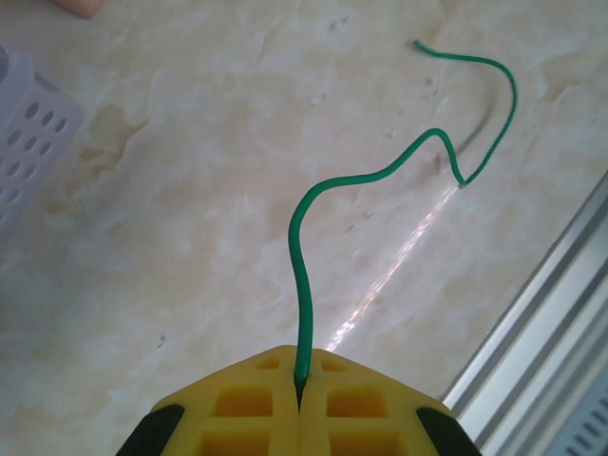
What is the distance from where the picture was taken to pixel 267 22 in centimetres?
23.5

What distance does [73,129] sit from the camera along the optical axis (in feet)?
0.705

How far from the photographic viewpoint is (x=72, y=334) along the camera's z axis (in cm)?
22.3

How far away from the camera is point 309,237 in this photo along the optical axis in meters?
0.242

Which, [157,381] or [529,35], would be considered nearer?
[157,381]

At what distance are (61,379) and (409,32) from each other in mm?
312

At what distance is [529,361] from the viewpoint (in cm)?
26.6

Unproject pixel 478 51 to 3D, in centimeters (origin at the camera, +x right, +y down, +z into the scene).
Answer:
(12.5, -12.4, 25.5)

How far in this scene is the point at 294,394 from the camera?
0.069m

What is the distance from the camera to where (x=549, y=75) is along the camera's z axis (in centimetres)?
26.3

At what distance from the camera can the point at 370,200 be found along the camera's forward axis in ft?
0.811

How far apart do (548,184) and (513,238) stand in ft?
0.156

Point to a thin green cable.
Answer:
(303, 275)

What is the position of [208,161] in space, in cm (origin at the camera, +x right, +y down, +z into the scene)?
(-5.5, -4.3, 23.2)

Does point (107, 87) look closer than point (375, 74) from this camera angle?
Yes

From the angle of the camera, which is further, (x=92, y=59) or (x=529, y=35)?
(x=529, y=35)

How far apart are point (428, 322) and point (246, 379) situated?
20.9cm

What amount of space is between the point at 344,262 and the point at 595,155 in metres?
0.203
